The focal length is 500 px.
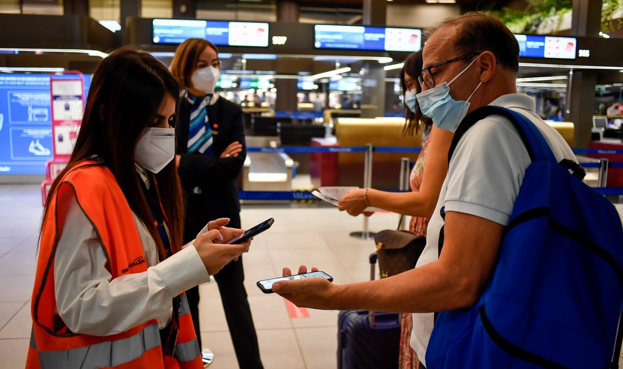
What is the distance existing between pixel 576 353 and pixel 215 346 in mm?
2763

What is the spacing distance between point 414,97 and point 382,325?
113 centimetres

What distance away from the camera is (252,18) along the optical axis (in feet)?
56.1

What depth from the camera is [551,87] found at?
13516 millimetres

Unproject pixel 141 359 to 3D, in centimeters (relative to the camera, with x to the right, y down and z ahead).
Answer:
(-42, 43, 124)

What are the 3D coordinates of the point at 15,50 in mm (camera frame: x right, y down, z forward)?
(-4242, -1922, 7219)

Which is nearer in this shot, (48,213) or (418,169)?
(48,213)

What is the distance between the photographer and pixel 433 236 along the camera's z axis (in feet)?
4.42

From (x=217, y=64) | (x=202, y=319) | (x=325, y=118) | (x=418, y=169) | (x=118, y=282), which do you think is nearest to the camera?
(x=118, y=282)

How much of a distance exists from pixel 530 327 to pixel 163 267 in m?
0.83

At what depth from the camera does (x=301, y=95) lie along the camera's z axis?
20.8m

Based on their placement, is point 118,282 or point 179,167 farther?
point 179,167

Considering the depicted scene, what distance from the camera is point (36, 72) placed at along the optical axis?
10625 millimetres

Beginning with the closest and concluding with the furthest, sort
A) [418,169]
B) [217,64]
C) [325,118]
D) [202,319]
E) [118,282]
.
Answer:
1. [118,282]
2. [418,169]
3. [217,64]
4. [202,319]
5. [325,118]

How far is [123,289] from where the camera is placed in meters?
1.17

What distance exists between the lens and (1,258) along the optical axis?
5195 mm

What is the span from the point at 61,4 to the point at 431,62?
55.7 feet

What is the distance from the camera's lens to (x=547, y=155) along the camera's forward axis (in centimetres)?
101

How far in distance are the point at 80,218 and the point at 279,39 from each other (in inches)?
276

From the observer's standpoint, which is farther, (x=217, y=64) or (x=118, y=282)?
(x=217, y=64)

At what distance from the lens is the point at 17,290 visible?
4297 mm

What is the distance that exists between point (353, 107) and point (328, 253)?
1645cm

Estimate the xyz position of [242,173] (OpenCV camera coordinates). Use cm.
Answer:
(-114, -19, 829)
